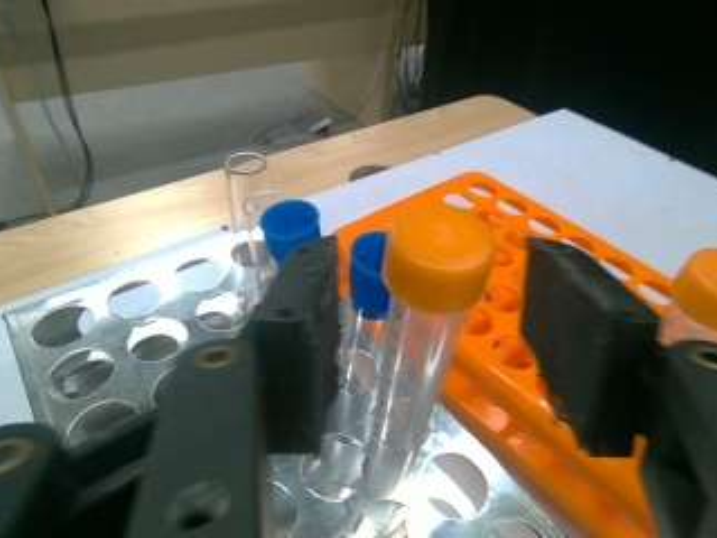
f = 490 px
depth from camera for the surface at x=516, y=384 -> 187 millimetres
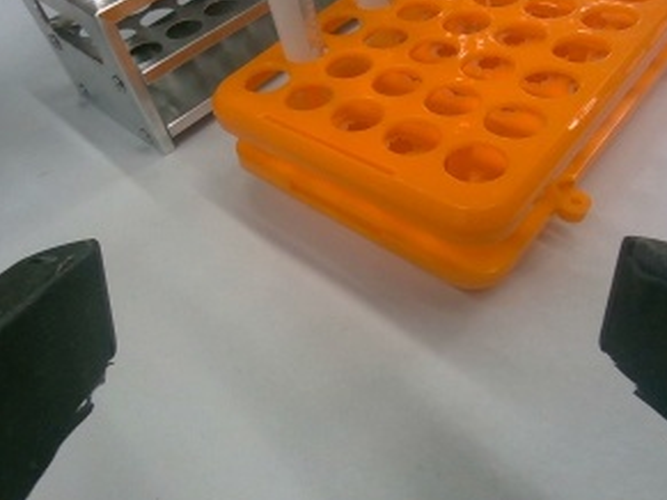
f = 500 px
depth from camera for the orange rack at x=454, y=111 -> 170 millimetres
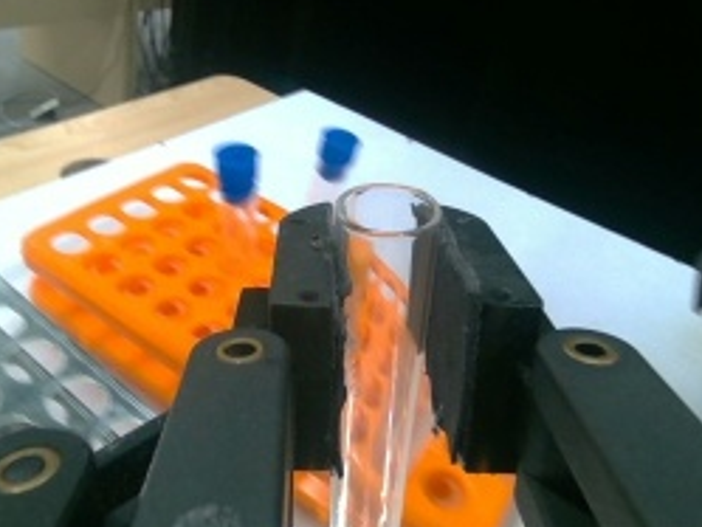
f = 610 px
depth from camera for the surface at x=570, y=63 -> 1033 millimetres
